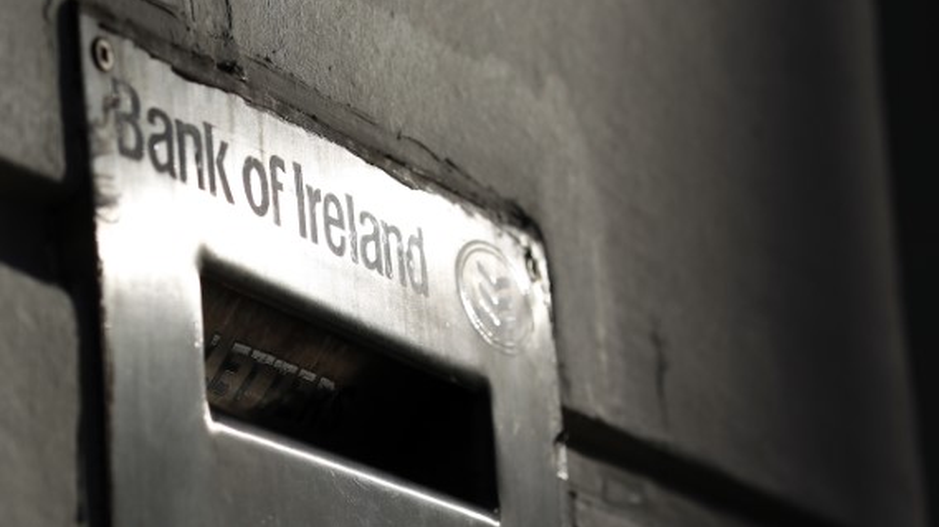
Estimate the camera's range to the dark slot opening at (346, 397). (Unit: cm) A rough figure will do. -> Around 171 cm
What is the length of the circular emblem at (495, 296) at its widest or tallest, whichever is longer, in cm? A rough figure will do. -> Around 6 cm
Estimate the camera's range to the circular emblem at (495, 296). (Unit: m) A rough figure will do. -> Around 1.78 m
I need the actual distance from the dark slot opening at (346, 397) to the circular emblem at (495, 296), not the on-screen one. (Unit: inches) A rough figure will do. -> Around 5 in
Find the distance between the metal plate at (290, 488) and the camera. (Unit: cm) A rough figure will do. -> Around 159 cm
